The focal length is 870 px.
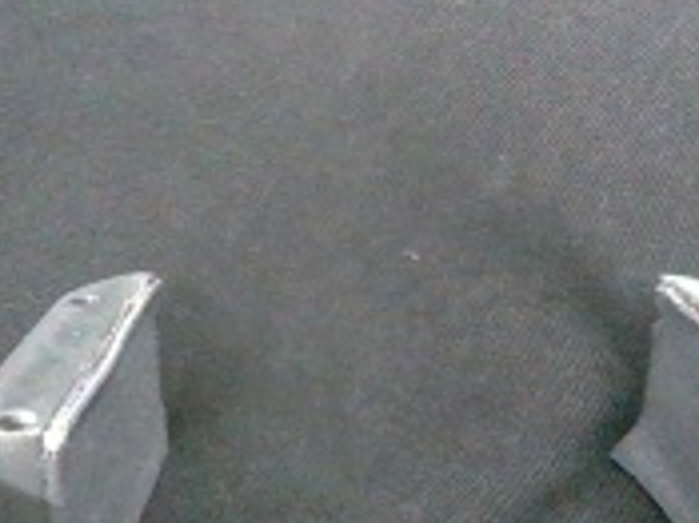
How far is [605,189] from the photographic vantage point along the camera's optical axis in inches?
6.32

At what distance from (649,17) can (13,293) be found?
13.9cm

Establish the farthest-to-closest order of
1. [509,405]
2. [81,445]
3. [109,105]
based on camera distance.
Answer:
[109,105]
[509,405]
[81,445]

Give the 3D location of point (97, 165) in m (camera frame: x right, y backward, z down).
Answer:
(-0.049, -0.167, -0.019)

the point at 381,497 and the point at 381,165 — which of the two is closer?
the point at 381,497

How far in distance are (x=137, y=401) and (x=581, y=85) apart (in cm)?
11.8

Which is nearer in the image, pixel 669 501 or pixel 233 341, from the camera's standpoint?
pixel 669 501

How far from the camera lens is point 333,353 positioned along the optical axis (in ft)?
0.45

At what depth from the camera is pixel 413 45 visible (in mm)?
184

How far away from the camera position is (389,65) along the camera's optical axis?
18.1 centimetres

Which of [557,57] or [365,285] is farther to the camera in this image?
[557,57]

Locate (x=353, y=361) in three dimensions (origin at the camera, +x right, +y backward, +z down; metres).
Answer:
(0.001, -0.135, 0.016)

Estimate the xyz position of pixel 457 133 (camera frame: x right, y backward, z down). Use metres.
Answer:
(0.021, -0.170, -0.025)

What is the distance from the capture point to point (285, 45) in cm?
18.5

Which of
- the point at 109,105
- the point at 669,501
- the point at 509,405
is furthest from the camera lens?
the point at 109,105

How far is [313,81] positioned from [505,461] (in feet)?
0.30

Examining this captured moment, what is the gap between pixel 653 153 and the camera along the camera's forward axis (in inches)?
6.52

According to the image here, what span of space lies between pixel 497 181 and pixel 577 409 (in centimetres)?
5.2

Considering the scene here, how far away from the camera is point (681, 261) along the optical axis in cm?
14.6

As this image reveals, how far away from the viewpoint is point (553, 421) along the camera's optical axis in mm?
124

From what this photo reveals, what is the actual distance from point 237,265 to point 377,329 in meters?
0.03

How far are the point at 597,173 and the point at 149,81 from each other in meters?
0.09

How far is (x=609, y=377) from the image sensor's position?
13.0 centimetres
